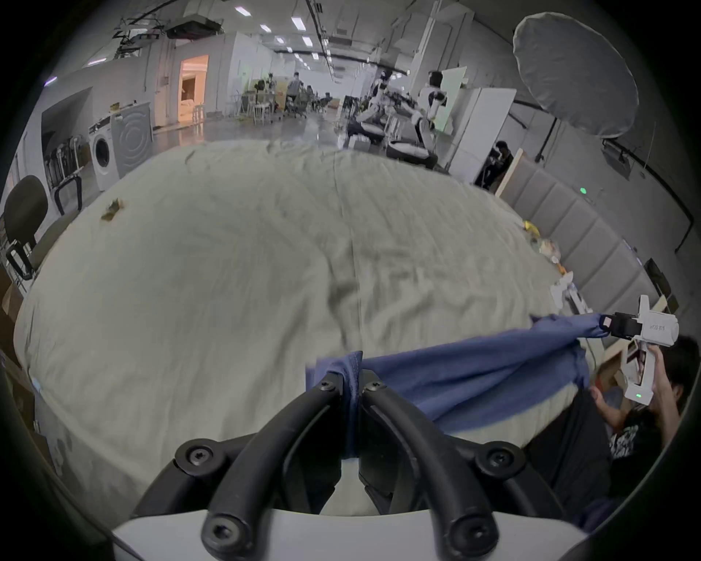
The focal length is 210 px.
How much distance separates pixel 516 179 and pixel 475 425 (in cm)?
138.8

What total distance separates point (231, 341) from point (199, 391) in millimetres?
69

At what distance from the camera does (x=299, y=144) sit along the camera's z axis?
30.74 inches

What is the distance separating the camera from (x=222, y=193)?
389 millimetres

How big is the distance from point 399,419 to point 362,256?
0.294 m

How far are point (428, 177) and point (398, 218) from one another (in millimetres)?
563

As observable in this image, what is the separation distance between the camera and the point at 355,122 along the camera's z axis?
313.3 centimetres

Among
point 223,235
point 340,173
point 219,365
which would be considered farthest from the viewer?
point 340,173

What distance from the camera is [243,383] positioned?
0.581 ft

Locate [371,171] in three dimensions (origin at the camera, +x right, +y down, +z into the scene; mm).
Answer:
(73, -398, 682)

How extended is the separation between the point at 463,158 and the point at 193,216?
359.8cm

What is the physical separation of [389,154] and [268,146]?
245.2cm

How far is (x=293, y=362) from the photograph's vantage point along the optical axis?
0.206 meters

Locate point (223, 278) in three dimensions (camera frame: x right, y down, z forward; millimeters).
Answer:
(-174, -4, 253)

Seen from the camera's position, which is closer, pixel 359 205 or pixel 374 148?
pixel 359 205

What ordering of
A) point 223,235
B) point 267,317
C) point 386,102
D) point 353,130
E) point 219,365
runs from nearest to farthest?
point 219,365 < point 267,317 < point 223,235 < point 386,102 < point 353,130

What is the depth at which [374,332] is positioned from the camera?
25.4 centimetres

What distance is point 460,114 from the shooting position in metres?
2.544

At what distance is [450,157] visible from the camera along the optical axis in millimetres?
2997

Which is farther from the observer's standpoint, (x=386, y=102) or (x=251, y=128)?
(x=251, y=128)

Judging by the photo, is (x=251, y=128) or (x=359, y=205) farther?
(x=251, y=128)

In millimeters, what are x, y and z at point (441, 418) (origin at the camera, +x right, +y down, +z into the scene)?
(100, 150, 182)

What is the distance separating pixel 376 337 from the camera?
0.819ft
